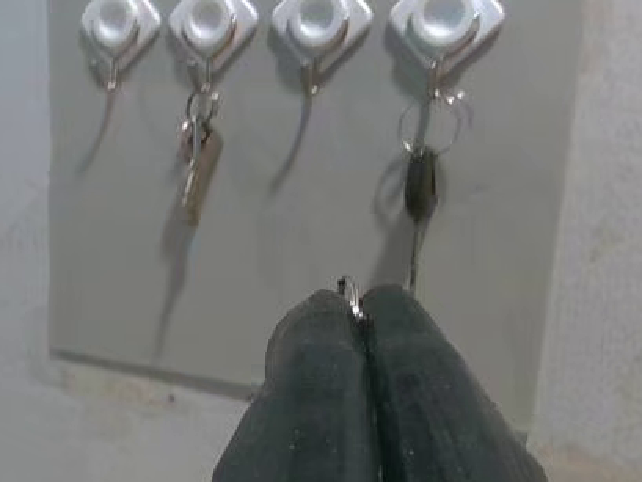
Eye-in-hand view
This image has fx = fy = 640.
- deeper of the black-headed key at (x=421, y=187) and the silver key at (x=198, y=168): silver key
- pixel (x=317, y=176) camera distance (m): 0.333
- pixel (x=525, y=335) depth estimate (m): 0.309
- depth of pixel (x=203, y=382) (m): 0.368
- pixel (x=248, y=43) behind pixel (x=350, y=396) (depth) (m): 0.272
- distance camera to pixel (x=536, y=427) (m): 0.313
